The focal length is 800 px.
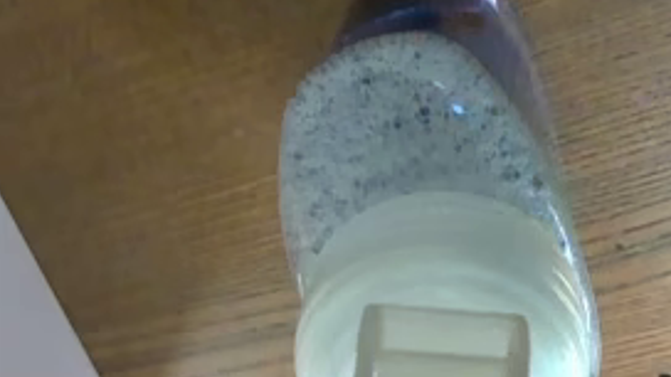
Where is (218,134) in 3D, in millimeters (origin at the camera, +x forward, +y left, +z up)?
(239, 34, 16)

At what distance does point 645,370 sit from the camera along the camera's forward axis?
0.255 metres

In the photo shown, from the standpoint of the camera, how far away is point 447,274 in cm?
10.8

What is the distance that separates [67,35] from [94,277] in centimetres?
8.2

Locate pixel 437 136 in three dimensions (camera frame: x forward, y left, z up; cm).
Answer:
(11.9, -1.6, 0.8)

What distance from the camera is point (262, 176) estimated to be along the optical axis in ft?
0.799

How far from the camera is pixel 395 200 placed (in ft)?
0.386

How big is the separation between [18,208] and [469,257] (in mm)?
193

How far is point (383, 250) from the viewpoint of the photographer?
0.367 ft

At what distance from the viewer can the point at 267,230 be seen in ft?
0.827

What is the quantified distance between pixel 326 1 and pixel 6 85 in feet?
0.328

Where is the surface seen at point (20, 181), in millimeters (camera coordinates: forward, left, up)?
(258, 97, 3)

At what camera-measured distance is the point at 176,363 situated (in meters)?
0.282

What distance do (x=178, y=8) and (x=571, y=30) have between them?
107 mm

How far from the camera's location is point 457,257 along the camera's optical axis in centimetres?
10.9

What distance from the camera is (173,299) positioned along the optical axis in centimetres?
27.0

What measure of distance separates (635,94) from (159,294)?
0.162 meters
